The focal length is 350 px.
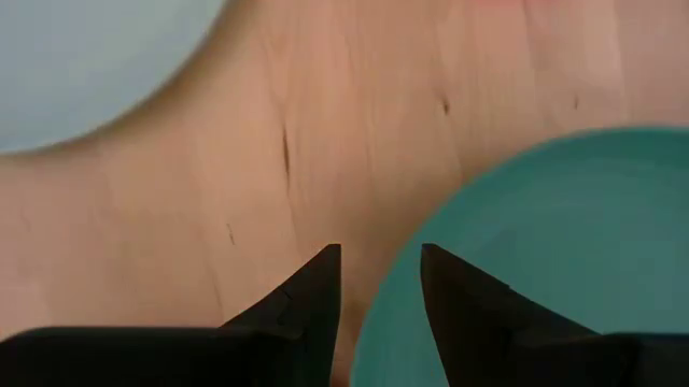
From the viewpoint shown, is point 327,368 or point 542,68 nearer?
point 327,368

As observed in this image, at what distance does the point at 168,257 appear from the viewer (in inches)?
7.30

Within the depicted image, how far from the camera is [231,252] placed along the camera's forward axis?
0.610 feet

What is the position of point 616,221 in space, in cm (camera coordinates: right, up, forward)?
(14.0, -1.3, 18.0)

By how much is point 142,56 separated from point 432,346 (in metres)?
0.211

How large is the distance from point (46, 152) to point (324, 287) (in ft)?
0.627

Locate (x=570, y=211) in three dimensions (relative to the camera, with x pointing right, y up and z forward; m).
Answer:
(0.115, -0.007, 0.179)

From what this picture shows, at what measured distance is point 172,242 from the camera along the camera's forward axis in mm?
185

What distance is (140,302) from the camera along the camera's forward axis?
18.7 cm

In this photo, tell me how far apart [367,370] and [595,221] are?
0.468 feet

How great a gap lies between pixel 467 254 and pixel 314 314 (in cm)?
13.6

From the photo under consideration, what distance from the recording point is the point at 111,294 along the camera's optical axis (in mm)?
187

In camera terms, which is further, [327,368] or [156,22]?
[156,22]

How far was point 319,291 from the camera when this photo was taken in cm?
7.1

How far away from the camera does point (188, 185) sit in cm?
18.3

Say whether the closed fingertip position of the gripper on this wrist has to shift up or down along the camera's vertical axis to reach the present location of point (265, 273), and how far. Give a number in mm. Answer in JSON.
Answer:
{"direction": "down", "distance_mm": 22}

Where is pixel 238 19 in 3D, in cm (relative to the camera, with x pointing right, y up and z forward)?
(-5.6, 9.1, 17.8)

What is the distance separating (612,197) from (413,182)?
102mm

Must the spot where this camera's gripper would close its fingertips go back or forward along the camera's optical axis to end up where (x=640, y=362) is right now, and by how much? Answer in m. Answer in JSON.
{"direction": "back", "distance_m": 0.074}

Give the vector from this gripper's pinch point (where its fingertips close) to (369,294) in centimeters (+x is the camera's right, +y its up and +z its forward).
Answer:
(0.2, -3.4, 7.9)

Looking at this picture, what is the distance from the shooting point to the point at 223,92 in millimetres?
180

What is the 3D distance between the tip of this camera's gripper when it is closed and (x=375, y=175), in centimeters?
8.1

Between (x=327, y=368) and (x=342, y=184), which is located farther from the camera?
(x=342, y=184)

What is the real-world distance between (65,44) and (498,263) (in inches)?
9.79

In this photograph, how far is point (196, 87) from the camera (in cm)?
17.9
